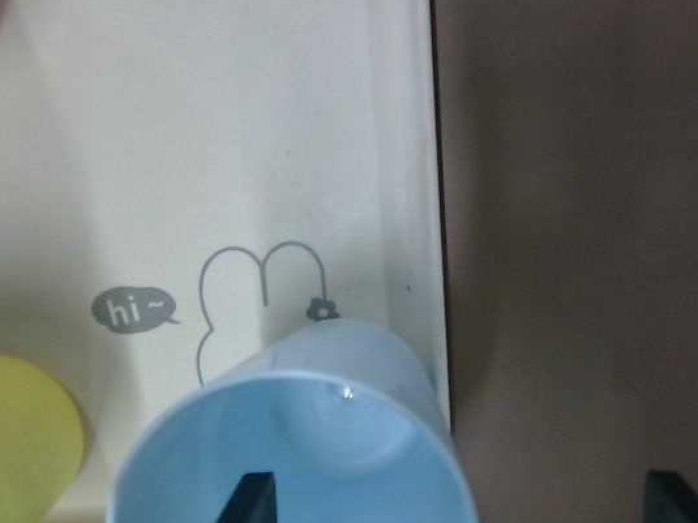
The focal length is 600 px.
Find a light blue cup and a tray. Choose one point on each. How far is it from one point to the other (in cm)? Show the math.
Light blue cup: at (333, 408), depth ≈ 20.1 cm
Tray: at (217, 134), depth ≈ 19.0 cm
Offset in the image plane ≈ 9.5 cm
Depth offset = 20.1 − 19.0 = 1.1 cm
Straight-line distance = √(offset in the image plane² + depth offset²) = √(9.5² + 1.1²) = 9.6 cm
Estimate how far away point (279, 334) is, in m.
0.202
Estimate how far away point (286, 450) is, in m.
0.195
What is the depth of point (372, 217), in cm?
19.4
